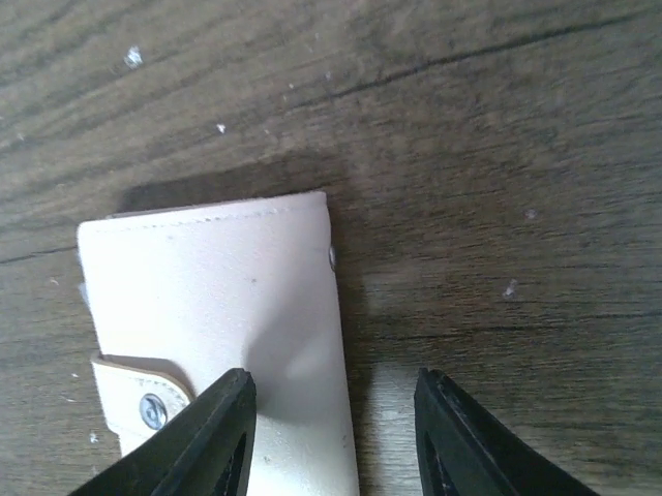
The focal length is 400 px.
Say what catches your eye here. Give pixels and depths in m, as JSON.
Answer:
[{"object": "holder", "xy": [208, 300], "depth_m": 0.099}]

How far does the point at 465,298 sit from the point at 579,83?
50 mm

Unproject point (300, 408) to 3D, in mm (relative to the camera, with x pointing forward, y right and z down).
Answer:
(99, -7, 39)

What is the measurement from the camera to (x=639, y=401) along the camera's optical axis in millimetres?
85

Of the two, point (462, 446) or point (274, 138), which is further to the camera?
point (274, 138)

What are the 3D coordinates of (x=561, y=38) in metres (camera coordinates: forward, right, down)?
(0.078, 0.045, -0.041)

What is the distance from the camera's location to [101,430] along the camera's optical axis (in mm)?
152

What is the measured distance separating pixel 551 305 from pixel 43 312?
169 millimetres

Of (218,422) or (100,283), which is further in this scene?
(100,283)

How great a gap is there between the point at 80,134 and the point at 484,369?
0.14 metres

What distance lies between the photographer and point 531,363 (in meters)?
0.09

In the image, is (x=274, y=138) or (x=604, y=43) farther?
(x=274, y=138)

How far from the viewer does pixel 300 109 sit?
0.10 m

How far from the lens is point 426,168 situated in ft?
0.30

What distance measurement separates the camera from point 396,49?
0.09 meters

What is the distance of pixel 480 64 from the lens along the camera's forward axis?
0.275ft

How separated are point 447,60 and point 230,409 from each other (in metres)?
0.09

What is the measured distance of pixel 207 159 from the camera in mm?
112
